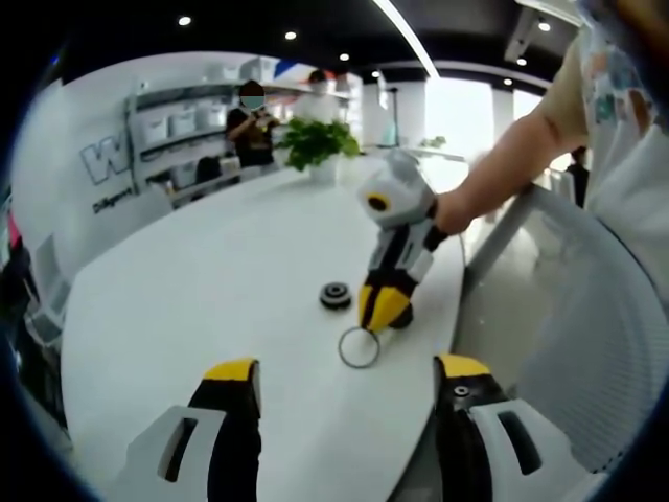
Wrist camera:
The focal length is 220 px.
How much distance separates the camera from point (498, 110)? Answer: Estimated at 3.25 m.
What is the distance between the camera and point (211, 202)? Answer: Point (211, 202) sits about 0.89 m away.
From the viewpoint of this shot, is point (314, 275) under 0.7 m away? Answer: Yes
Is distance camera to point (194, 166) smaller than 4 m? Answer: Yes
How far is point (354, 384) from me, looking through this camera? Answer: Roughly 0.20 m.
